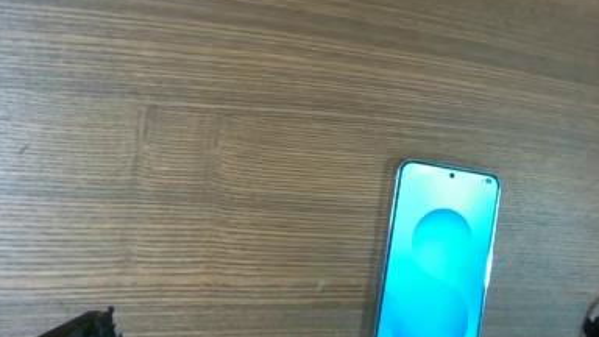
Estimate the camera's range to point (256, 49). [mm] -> 288 millimetres
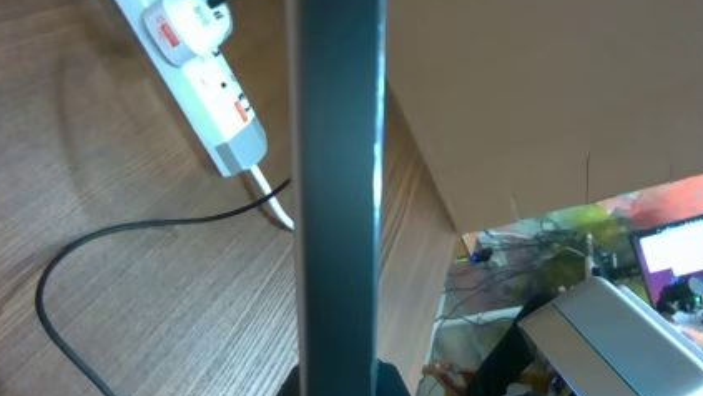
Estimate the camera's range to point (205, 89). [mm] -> 434 millimetres
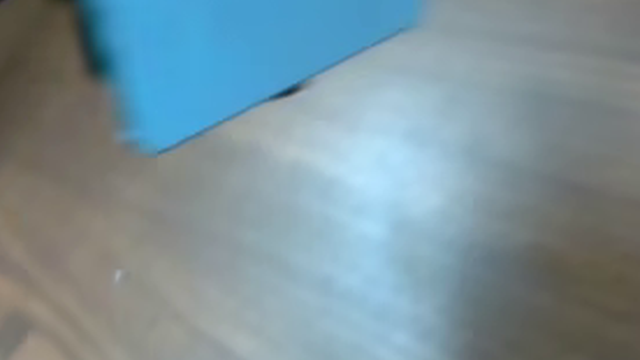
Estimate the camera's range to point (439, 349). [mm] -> 499 millimetres
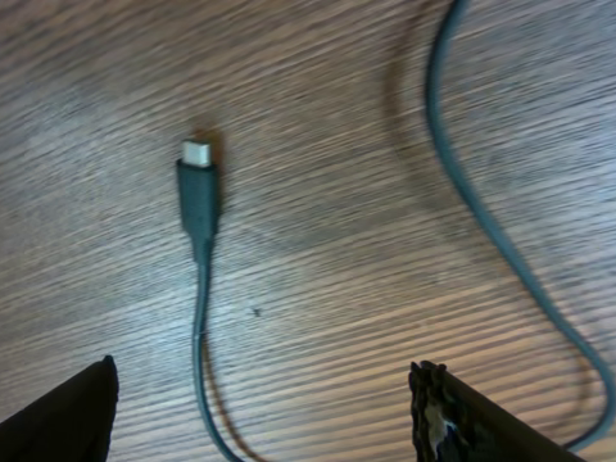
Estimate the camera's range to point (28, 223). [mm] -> 127 millimetres
